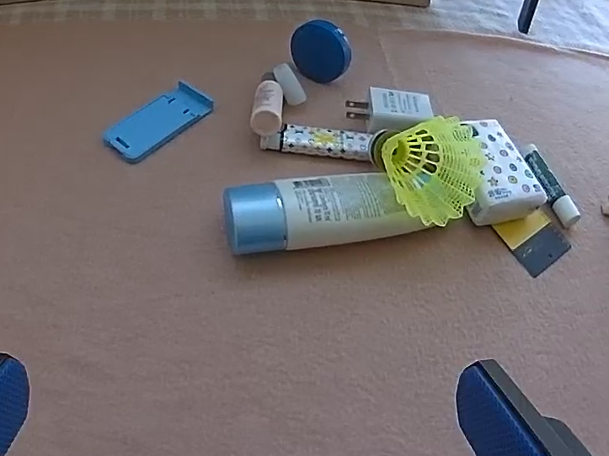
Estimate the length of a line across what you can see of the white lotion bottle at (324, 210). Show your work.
Physical size ≈ 4.1 cm
Edges: (320, 176), (328, 245)
Size in pixels = √((328 − 320)² + (245 − 176)²) = 69 px
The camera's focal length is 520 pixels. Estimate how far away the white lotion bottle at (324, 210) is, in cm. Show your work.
Distance = focal length × physical size ÷ size in pixels = 520 × 4.1 ÷ 69 = 30.9 cm
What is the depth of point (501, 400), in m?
0.087
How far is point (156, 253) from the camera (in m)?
0.301
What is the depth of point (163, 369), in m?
0.257
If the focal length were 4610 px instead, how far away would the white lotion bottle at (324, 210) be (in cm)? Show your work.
Distance = focal length × physical size ÷ size in pixels = 4610 × 4.1 ÷ 69 = 273.9 cm
